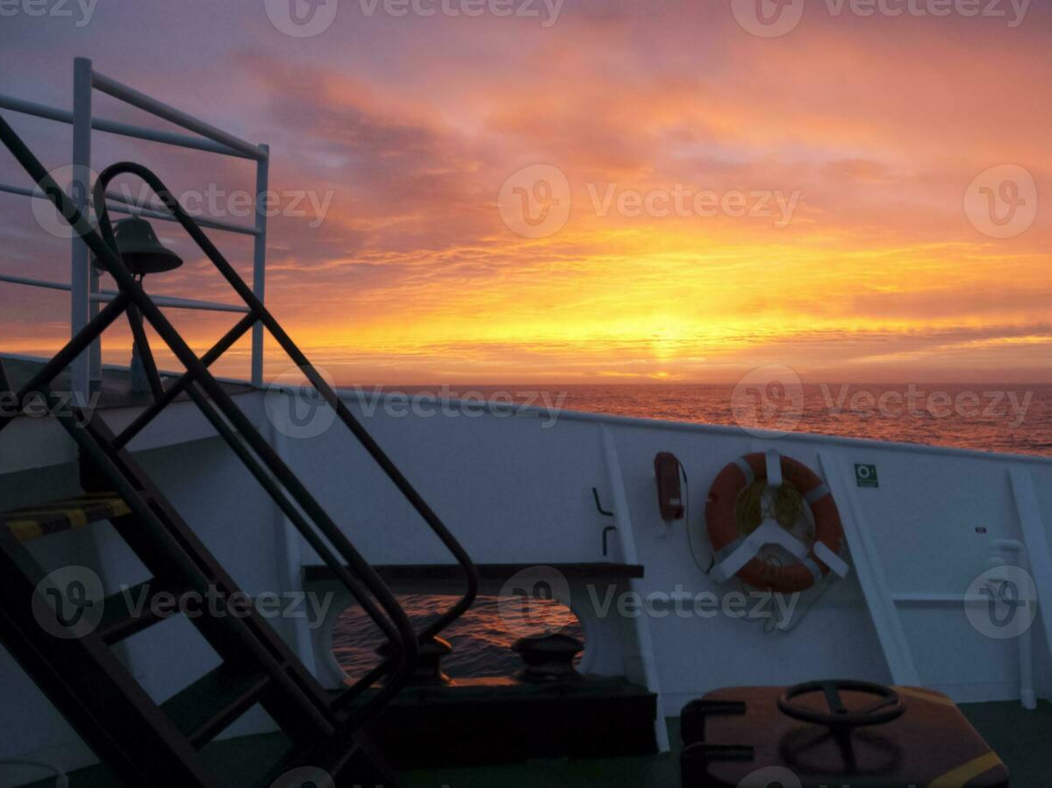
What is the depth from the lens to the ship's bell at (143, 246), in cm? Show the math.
Edge pixels: (118, 220), (165, 272)
Physical span across the view ≈ 20.6 cm
Span in pixels = sqrt((165 - 118)^2 + (272 - 220)^2) = 70 px
Focal length ≈ 920 px
Depth = focal length * physical span / span in pixels = 920 * 20.6 / 70 = 270.7 cm
